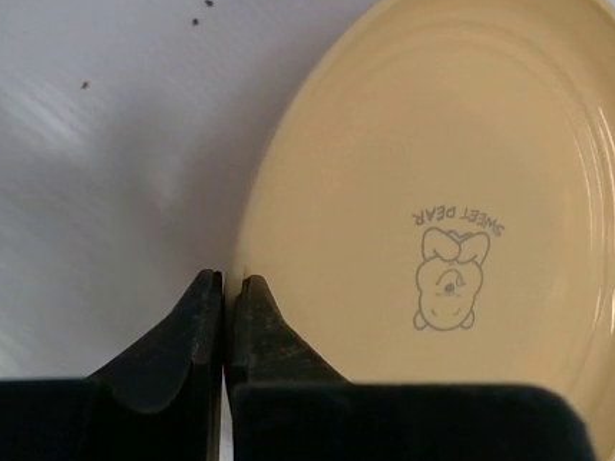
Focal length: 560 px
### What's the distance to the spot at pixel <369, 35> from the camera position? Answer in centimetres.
Somewhere near 15.3 cm.

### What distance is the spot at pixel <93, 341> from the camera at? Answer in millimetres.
Roughly 181 mm from the viewpoint.

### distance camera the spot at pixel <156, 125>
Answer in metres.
Approximately 0.182 m.

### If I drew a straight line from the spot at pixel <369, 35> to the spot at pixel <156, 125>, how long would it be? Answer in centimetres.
About 7.5 cm apart.

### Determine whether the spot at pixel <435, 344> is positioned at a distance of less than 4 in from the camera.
no

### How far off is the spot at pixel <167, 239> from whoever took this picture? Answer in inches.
Maybe 7.4 in.

